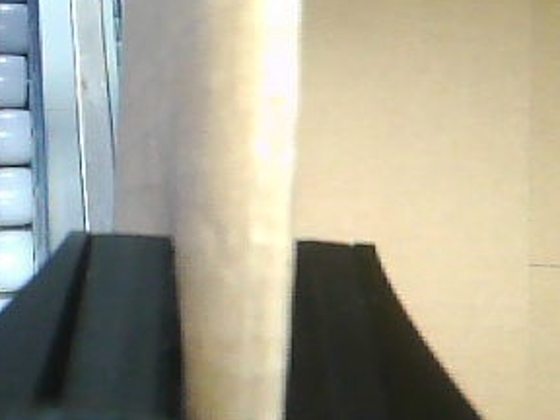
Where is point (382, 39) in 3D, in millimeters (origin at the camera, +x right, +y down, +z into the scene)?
(36, -60, 340)

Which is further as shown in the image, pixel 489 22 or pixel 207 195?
pixel 489 22

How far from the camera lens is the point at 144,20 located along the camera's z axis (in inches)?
5.15

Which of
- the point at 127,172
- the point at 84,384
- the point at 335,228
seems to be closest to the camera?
the point at 84,384

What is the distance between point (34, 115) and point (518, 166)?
27.8 cm

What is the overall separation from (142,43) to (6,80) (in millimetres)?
419

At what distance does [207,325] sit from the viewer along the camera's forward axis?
0.10m

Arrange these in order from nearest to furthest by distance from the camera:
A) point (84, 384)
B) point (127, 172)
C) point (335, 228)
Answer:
point (84, 384) < point (127, 172) < point (335, 228)

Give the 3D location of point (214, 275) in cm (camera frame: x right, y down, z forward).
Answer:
(-0.7, 0.6, 9.7)

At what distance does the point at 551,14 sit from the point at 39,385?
31.1 centimetres

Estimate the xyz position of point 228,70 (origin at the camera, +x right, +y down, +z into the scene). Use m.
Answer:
(-0.005, -0.014, 0.094)

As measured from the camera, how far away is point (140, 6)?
0.13m

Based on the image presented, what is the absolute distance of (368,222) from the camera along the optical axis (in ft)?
1.10

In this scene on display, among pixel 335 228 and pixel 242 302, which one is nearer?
pixel 242 302

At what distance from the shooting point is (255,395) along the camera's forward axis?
0.09m

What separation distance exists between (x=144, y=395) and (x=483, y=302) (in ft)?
0.91

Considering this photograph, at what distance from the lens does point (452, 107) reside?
0.35 metres

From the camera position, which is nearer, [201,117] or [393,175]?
[201,117]

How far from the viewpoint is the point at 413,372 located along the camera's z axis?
3.75 inches

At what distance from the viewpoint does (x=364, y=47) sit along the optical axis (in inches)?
13.32

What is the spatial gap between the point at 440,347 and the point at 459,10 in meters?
0.12

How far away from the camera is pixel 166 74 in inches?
4.35

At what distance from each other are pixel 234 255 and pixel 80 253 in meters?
0.02
